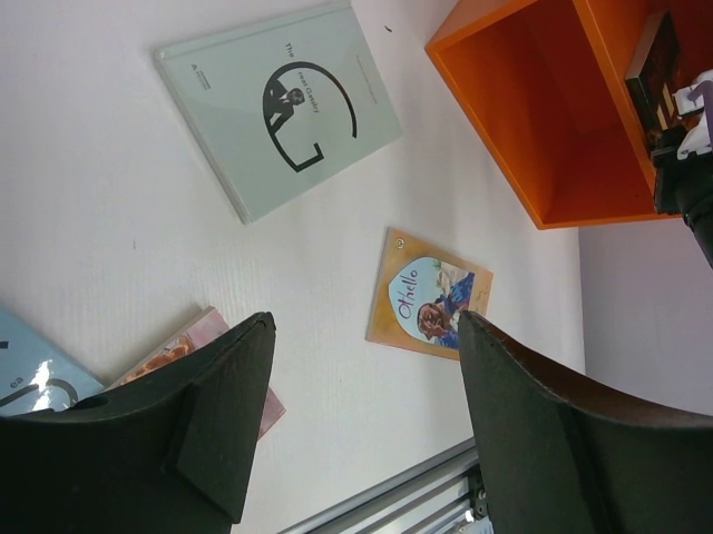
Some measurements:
(1) To get my fingers lined up with the light blue book at x=283, y=100, which way and how far do I move sideways?
Solution: 76 mm to the left
(2) Tell me the distance from the viewpoint to the light blue book at x=283, y=100.
Solution: About 396 mm
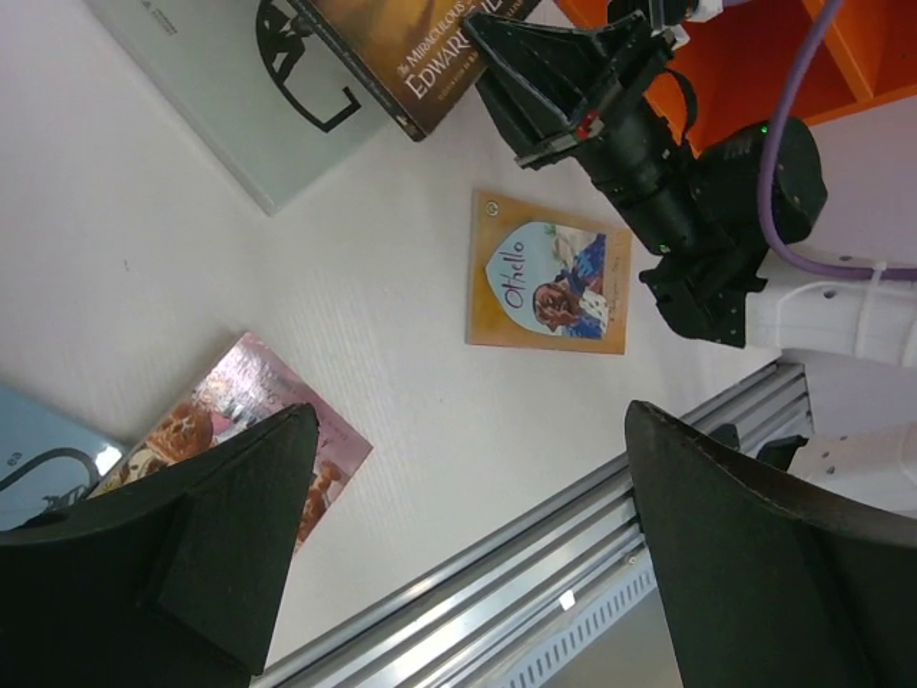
(3) To get my fingers lined up with the light blue book at x=55, y=459, which way and how far do I move sideways?
Solution: 220 mm to the left
(4) Tell me the distance from the viewpoint to the light blue book at x=55, y=459.
Solution: About 295 mm
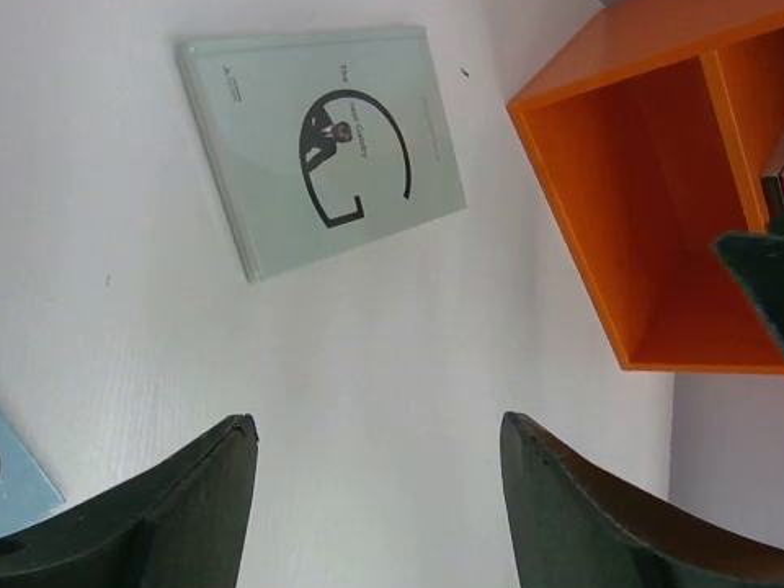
(5) To get my fingers lined up with the light blue book at x=322, y=126, which way and how far do I move sideways?
Solution: 39 mm to the left
(6) Tell me the distance from the viewpoint to the light blue book at x=322, y=126.
Solution: About 443 mm
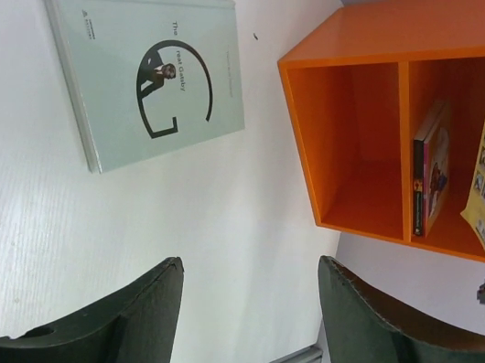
(7) To get my fingers lined up with the light blue book, which way and how far do I move sideways?
Solution: 96 mm to the left
(8) Tell me the distance from the viewpoint to the light blue book.
Solution: About 348 mm
